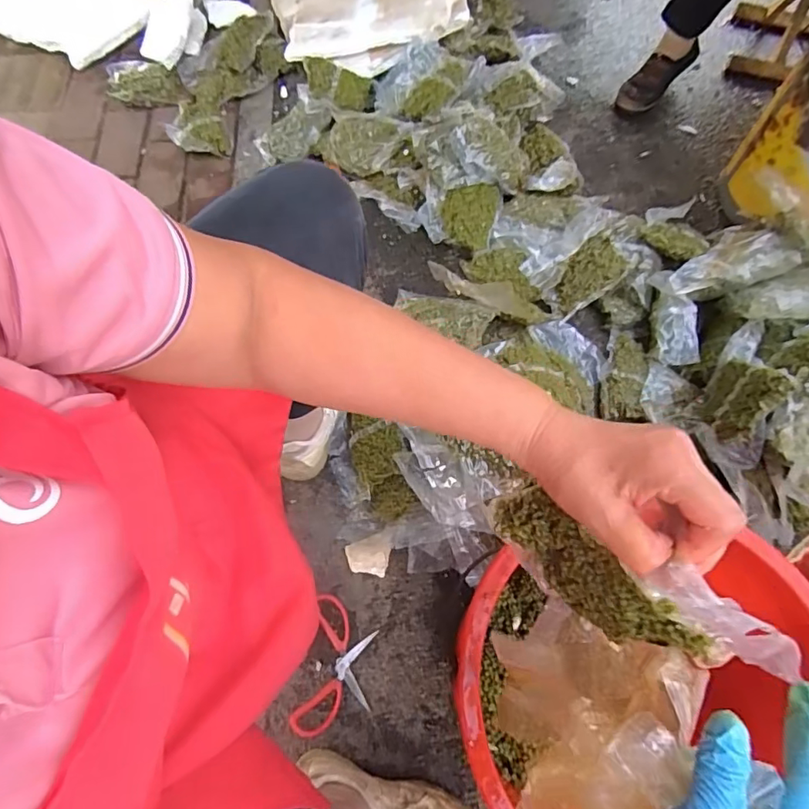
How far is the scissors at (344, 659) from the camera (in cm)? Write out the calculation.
Edges: (337, 596), (303, 740)
Real span across the line of sight ≈ 21.4 cm
Span in the image = √((337 - 303)² + (740 - 596)²) = 148 px
Focal length ≈ 530 px
Depth = focal length · real span / span in the image = 530 · 21.4 / 148 = 76.6 cm
